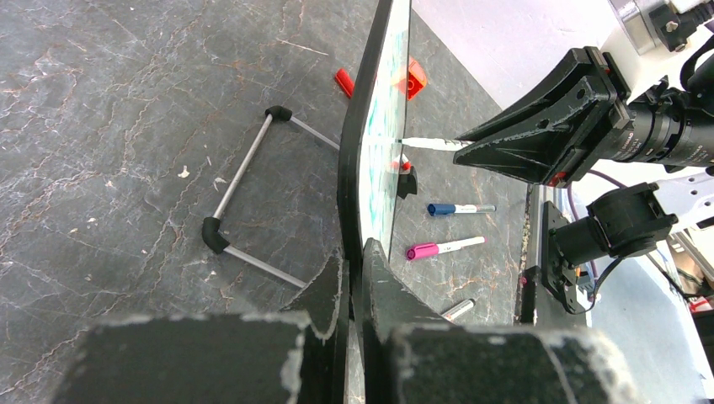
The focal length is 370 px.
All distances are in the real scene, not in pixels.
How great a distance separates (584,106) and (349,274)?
23.2cm

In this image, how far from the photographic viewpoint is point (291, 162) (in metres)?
0.324

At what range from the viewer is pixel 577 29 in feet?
2.126

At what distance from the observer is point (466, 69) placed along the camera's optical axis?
2.362 ft

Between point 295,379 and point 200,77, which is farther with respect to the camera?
point 200,77

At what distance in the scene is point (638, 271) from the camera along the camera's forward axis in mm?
792

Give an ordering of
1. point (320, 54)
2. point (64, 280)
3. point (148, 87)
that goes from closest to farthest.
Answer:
point (64, 280) → point (148, 87) → point (320, 54)

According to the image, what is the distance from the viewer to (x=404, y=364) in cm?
3.3

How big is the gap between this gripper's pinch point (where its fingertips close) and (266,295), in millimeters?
131

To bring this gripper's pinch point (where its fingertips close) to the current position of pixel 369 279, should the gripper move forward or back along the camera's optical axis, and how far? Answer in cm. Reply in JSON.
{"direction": "back", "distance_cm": 4.7}

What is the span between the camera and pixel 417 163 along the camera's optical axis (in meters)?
0.449

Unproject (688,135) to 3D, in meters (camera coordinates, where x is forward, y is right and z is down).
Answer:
(0.273, 0.246, -0.051)

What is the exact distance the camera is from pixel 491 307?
408 mm

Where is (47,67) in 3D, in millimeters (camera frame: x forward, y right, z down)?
(234, -204, -88)

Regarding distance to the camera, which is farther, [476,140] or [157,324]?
[476,140]

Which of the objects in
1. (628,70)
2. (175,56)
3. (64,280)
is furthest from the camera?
(175,56)

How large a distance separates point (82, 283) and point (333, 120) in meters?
0.261

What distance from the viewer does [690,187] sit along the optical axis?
440 millimetres

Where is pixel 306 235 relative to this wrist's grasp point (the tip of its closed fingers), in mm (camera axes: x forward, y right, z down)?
(149, -44, 7)

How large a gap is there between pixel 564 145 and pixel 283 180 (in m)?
0.228

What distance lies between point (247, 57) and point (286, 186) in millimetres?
141

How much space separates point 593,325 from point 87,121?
0.647 m

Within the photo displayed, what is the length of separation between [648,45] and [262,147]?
283 mm

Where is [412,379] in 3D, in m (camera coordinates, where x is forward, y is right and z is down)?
(0.031, 0.004, 0.015)

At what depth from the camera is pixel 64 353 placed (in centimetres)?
17.7

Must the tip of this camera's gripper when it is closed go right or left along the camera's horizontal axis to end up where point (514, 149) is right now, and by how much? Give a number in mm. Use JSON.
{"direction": "right", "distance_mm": 130}

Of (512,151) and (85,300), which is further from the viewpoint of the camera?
(512,151)
